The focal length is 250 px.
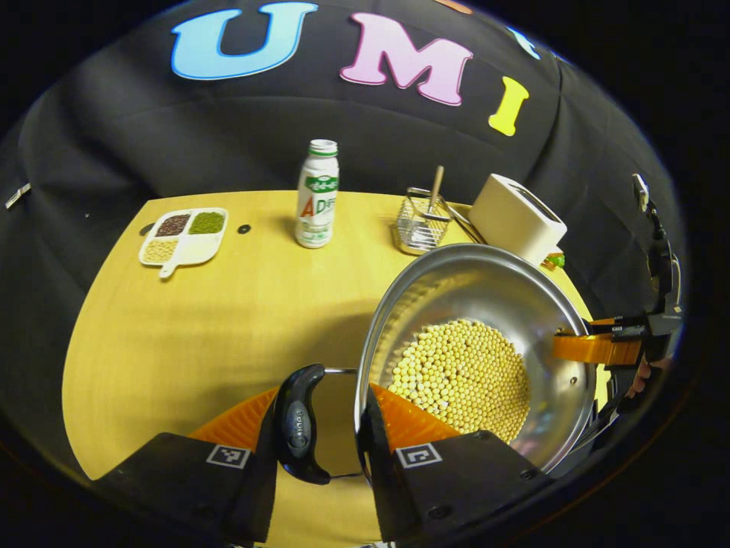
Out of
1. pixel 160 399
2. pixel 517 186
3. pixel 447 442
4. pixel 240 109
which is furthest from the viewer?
pixel 517 186

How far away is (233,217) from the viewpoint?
0.425 meters

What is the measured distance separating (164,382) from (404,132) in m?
0.765

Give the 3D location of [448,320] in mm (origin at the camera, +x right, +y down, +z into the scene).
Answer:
(85, 51, 231)

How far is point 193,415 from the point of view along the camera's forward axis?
0.566ft

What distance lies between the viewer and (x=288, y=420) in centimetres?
8.6

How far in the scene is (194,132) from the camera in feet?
1.147

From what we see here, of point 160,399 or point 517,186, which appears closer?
point 160,399

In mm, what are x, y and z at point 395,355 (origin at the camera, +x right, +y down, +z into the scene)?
(27, 74, 187)

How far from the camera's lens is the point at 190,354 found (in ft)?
0.731

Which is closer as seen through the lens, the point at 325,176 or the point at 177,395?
the point at 177,395

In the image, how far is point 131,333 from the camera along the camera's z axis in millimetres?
202

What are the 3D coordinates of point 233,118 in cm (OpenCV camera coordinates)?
(-26.6, -39.6, 37.1)

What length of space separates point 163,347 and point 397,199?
61.9 cm

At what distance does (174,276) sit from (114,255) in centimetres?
17.3

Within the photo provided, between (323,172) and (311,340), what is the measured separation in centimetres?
25.5

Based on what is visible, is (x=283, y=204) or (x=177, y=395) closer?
(x=177, y=395)

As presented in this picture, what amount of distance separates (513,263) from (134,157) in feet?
2.385

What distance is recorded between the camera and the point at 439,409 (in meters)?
0.168

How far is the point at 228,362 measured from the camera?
23.5 cm

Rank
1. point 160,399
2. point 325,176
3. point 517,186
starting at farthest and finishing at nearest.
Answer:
point 517,186 → point 325,176 → point 160,399

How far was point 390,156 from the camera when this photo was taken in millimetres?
604

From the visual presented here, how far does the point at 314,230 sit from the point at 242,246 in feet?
0.426
